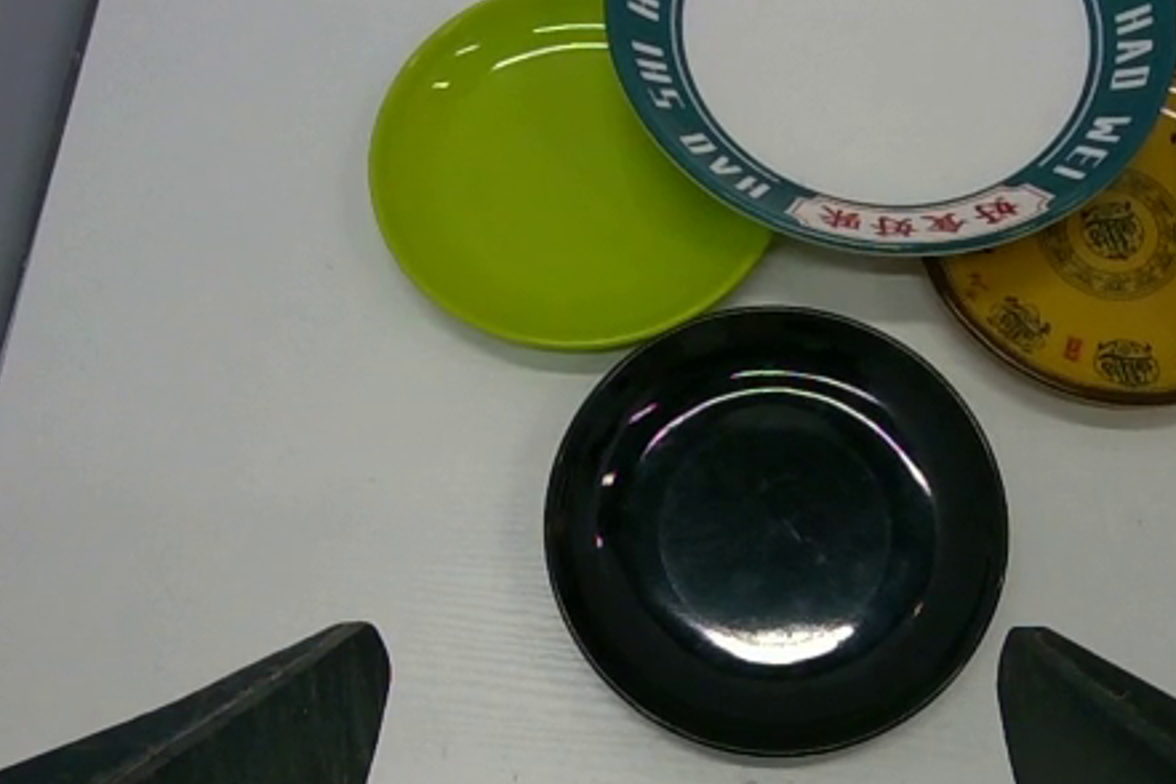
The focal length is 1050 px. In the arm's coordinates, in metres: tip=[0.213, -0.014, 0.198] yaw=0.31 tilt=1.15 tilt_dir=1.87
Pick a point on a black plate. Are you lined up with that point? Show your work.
Black plate: at (774, 534)
Going straight down, the gripper lands at: (705, 732)
Offset right in the image ≈ 0.022 m
Offset up in the image ≈ 0.065 m
Image right, in the arm's axes = (cos(yaw), sin(yaw)) = (cos(0.31), sin(0.31)) = (0.952, 0.305)
Image up, in the arm's axes = (-sin(yaw), cos(yaw)) = (-0.305, 0.952)
Move = offset right × image right + offset up × image up = 0.022 × (0.952, 0.305) + 0.065 × (-0.305, 0.952) = (0.001, 0.069) m
Target = tip + move = (0.213, -0.014) + (0.001, 0.069) = (0.214, 0.055) m
Length of the move = √(0.001² + 0.069²) = 0.069 m
Lined up (within 0.02 m)? 0.069 ≥ 0.02, so no
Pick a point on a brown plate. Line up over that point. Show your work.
Brown plate: at (1129, 281)
Going straight down, the gripper lands at: (705, 732)
Offset right in the image ≈ 0.151 m
Offset up in the image ≈ 0.161 m
Image right, in the arm's axes = (cos(yaw), sin(yaw)) = (cos(0.31), sin(0.31)) = (0.952, 0.305)
Image up, in the arm's axes = (-sin(yaw), cos(yaw)) = (-0.305, 0.952)
Move = offset right × image right + offset up × image up = 0.151 × (0.952, 0.305) + 0.161 × (-0.305, 0.952) = (0.095, 0.199) m
Target = tip + move = (0.213, -0.014) + (0.095, 0.199) = (0.308, 0.185) m
Length of the move = √(0.095² + 0.199²) = 0.221 m
Lined up to begin with (within 0.02 m)? 0.221 ≥ 0.02, so no
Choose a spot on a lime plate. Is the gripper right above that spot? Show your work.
Lime plate: at (542, 166)
Going straight down, the gripper lands at: (705, 732)
Offset right in the image ≈ -0.062 m
Offset up in the image ≈ 0.205 m
Image right, in the arm's axes = (cos(yaw), sin(yaw)) = (cos(0.31), sin(0.31)) = (0.952, 0.305)
Image up, in the arm's axes = (-sin(yaw), cos(yaw)) = (-0.305, 0.952)
Move = offset right × image right + offset up × image up = -0.062 × (0.952, 0.305) + 0.205 × (-0.305, 0.952) = (-0.122, 0.176) m
Target = tip + move = (0.213, -0.014) + (-0.122, 0.176) = (0.091, 0.162) m
Length of the move = √((-0.122)² + 0.176²) = 0.214 m
Lined up (within 0.02 m)? 0.214 ≥ 0.02, so no
